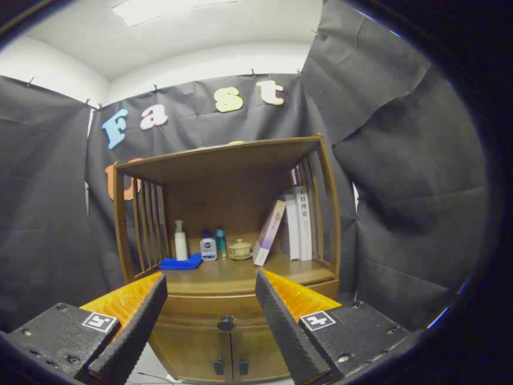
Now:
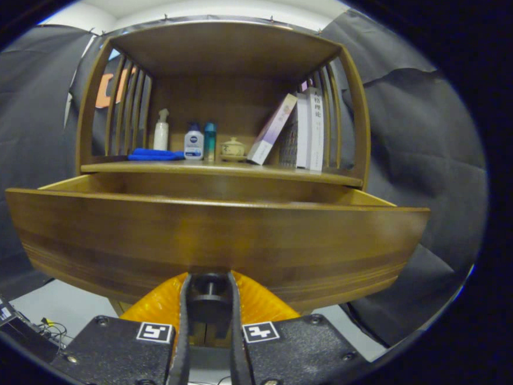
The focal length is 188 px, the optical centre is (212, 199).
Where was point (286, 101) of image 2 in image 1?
[276, 208]
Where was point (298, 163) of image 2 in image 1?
[292, 256]
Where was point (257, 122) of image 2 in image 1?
[257, 217]
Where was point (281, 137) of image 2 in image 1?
[279, 228]
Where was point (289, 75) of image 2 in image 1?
[278, 168]
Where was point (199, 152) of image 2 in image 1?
[213, 255]
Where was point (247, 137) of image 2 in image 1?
[250, 234]
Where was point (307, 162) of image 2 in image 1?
[299, 255]
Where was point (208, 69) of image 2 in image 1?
[208, 176]
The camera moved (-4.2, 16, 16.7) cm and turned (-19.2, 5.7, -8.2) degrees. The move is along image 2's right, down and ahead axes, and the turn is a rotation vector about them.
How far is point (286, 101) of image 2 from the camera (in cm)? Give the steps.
Same point in image 1: (276, 208)
Lens distortion: too large to triangulate
Depth by eye ≈ 39.5 cm
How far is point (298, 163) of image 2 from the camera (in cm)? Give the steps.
Same point in image 1: (292, 256)
Lens distortion: too large to triangulate
Depth by eye ≈ 44.7 cm
